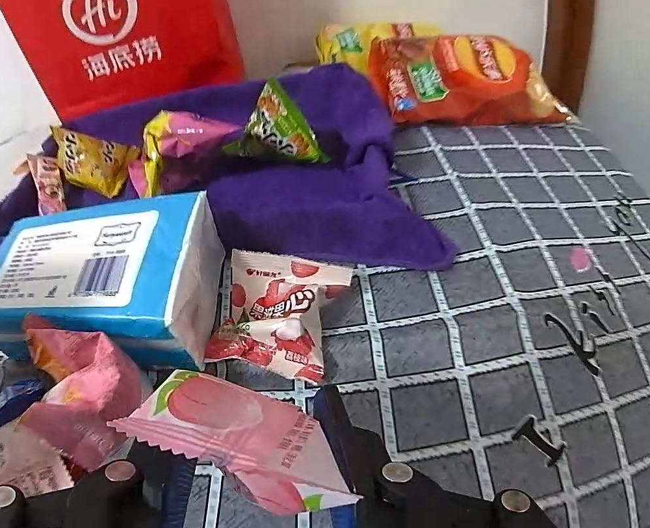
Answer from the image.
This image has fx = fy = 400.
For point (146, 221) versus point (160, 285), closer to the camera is point (160, 285).
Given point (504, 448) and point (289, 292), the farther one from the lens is point (289, 292).
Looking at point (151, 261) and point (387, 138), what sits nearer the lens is point (151, 261).
